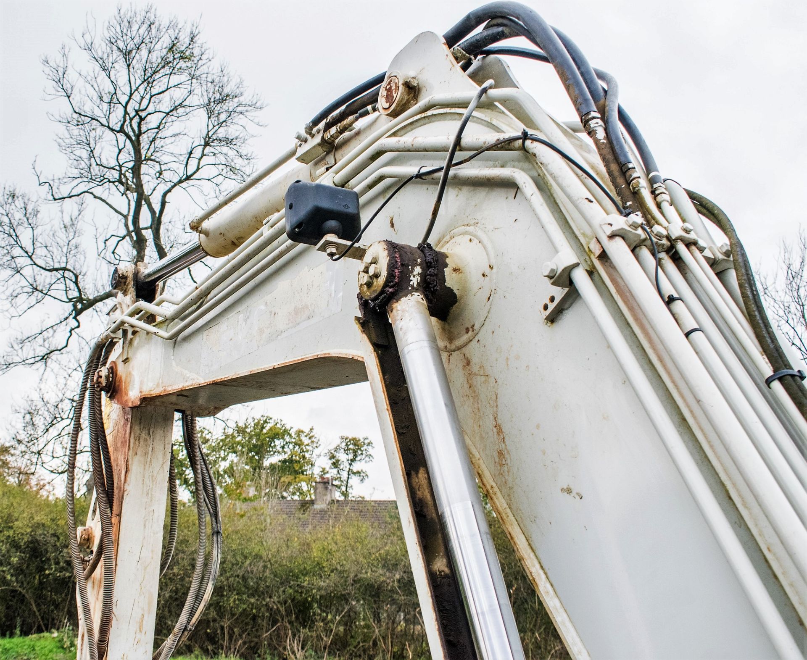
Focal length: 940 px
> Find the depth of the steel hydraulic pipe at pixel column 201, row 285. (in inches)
80.0 inches
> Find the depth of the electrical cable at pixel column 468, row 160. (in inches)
56.7 inches
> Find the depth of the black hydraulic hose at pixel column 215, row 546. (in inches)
93.4 inches
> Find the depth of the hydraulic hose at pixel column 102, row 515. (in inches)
85.1 inches
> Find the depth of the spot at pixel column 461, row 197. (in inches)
60.1 inches
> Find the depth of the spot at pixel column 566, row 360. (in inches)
51.4 inches
